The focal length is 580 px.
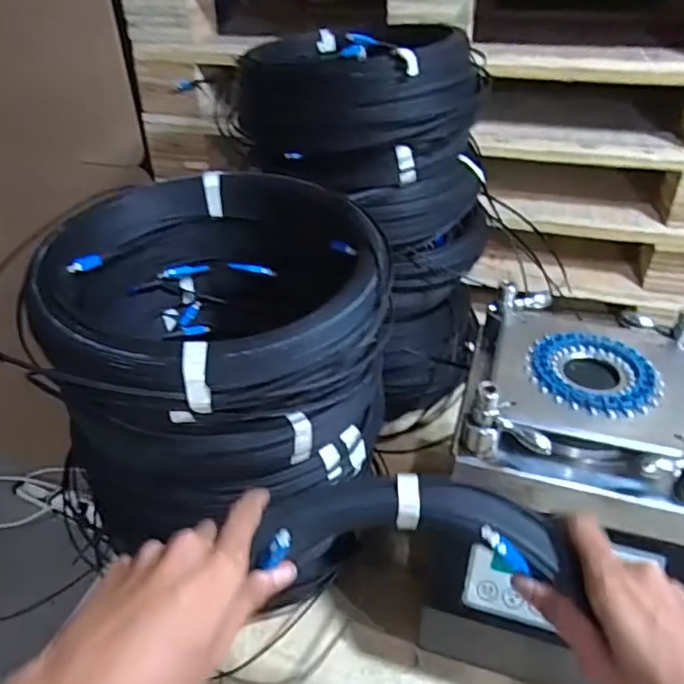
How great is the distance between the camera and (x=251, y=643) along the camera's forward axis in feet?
1.99

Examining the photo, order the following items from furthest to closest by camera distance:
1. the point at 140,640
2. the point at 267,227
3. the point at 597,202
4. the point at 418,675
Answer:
the point at 597,202 > the point at 267,227 > the point at 418,675 > the point at 140,640

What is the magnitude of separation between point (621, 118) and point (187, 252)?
80.9 centimetres

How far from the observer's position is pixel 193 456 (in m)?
0.48

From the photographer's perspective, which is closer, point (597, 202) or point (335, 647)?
point (335, 647)

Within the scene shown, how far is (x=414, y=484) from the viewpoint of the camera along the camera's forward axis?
391 mm

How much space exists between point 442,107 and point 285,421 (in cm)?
45.0

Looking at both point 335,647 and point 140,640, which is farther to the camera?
point 335,647

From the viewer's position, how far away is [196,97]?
1.07m

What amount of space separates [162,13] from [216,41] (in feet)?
0.35

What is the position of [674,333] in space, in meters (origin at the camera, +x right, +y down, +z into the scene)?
(0.332, -0.009, 0.583)

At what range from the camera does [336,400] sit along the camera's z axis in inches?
19.32

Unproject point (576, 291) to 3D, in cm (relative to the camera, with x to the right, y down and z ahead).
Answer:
(42.0, -9.0, 104.9)

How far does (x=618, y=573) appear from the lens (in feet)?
1.09

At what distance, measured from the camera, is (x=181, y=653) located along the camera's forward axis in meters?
0.30

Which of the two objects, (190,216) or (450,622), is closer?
(450,622)

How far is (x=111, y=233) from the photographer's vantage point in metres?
0.58

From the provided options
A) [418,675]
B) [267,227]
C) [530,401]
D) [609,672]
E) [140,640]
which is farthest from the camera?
[267,227]

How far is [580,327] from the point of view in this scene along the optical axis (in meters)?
0.61

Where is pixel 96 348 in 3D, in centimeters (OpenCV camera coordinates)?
(-17.8, 0.5, 42.5)

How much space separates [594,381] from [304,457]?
0.910 ft

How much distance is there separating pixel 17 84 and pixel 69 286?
1.65 metres

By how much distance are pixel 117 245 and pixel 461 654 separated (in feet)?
1.71
